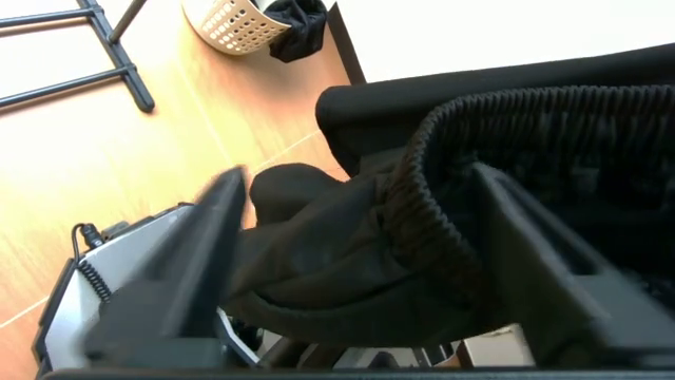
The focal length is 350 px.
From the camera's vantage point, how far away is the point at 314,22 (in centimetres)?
110.1

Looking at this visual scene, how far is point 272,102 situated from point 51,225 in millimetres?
830

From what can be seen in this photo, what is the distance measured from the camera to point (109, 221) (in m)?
0.923

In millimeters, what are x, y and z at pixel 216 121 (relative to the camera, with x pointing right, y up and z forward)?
(-408, 237, 1192)

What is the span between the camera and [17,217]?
2.593 ft

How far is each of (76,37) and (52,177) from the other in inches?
14.99

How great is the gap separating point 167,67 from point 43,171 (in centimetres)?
46.3

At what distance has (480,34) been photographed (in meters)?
1.329

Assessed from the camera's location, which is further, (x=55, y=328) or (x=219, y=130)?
(x=219, y=130)

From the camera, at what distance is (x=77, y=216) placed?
87.3cm

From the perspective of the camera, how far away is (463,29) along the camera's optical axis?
1.354 meters

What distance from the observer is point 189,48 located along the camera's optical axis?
1.146 m

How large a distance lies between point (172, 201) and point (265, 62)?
2.197 feet

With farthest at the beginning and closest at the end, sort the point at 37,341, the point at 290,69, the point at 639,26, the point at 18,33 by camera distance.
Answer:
the point at 290,69 > the point at 639,26 > the point at 18,33 > the point at 37,341

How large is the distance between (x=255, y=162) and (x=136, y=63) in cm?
48.4

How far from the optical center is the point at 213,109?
119.0 centimetres

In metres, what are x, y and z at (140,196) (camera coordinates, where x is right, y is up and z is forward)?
(-0.558, -0.019, 0.989)

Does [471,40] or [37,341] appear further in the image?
[471,40]

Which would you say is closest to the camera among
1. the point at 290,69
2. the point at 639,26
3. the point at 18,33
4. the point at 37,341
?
the point at 37,341

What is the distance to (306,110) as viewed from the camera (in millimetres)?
1515

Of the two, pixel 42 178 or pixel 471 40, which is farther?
pixel 471 40

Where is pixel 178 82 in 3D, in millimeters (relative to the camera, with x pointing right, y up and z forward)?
(-503, 347, 1108)

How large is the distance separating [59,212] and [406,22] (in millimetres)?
1396
